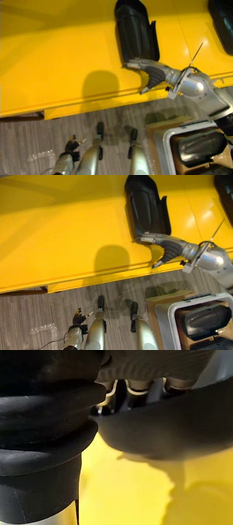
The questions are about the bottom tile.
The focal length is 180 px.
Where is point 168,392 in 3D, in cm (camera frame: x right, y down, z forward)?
(3.6, -3.0, 12.9)

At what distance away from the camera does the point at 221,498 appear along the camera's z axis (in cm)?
14.3

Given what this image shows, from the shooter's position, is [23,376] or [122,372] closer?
[23,376]

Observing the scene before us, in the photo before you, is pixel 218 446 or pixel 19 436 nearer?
pixel 19 436

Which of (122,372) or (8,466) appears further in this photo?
(122,372)

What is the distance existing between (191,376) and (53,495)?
0.090m

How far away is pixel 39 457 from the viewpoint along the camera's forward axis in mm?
58

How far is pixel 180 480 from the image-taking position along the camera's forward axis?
16.6 cm

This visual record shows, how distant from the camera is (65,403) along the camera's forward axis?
57 mm

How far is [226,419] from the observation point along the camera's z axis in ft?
0.449

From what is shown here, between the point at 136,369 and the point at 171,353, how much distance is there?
0.054 feet

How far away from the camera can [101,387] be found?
0.069 meters

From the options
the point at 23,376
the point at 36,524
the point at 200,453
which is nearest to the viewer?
the point at 23,376

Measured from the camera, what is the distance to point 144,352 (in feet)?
0.254

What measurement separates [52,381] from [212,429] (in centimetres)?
12.5

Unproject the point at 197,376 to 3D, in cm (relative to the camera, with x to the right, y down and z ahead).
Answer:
(4.3, -3.2, 10.1)

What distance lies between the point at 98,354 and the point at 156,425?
88mm

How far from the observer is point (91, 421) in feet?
0.236

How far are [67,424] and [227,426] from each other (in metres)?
0.126

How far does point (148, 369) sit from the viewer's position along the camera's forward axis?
0.090 meters

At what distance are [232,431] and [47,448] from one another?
0.461ft

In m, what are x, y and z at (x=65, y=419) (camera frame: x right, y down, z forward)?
(-0.017, -0.006, 0.060)

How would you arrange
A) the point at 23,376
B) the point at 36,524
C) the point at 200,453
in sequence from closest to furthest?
the point at 23,376
the point at 36,524
the point at 200,453
